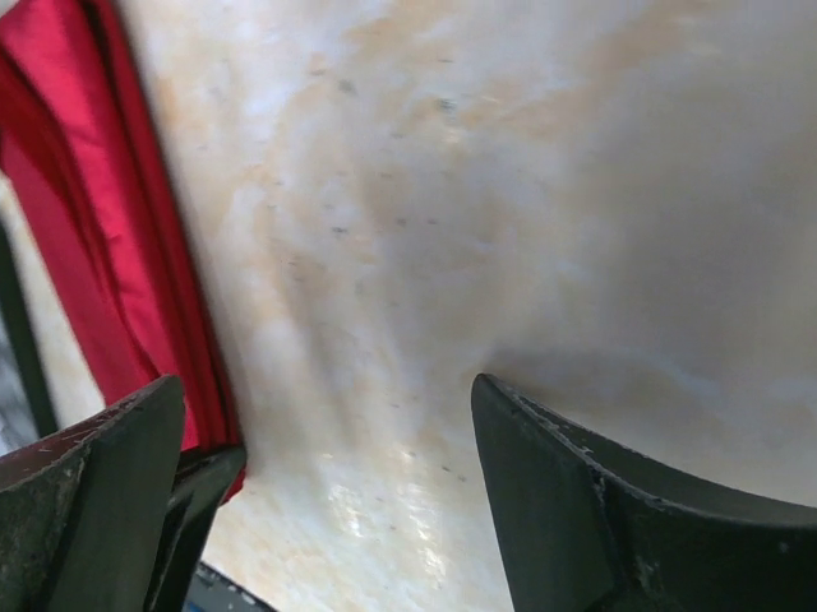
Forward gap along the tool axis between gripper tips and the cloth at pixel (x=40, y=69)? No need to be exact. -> 15 cm
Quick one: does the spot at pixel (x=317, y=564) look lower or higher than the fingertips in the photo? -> Lower
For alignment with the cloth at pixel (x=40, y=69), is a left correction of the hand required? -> Yes
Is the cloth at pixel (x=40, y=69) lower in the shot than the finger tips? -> No
